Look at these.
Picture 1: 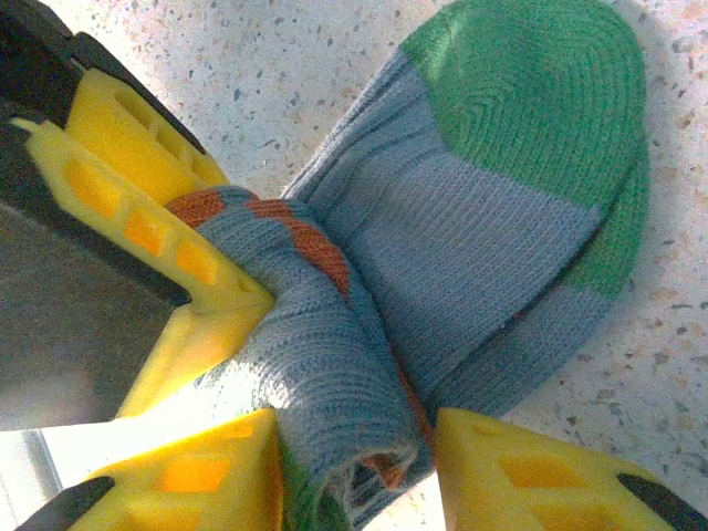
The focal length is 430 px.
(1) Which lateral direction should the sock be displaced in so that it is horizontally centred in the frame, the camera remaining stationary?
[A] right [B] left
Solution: B
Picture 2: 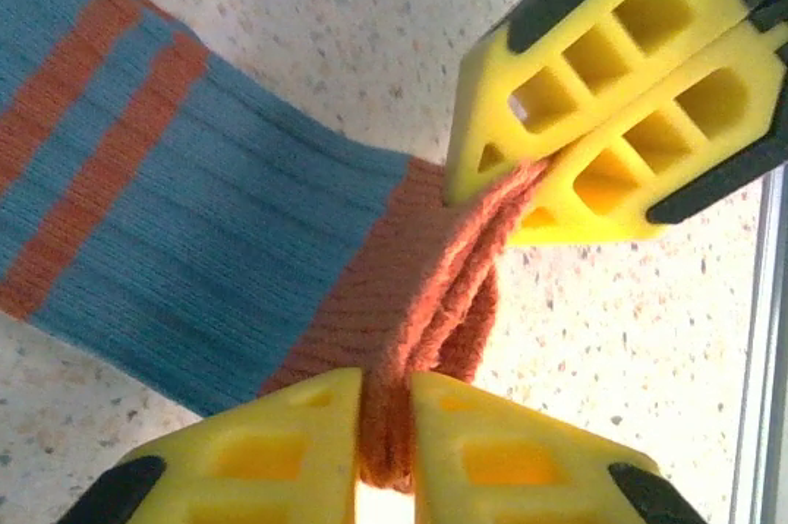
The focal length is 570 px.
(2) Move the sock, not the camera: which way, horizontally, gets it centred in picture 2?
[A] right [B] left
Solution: A
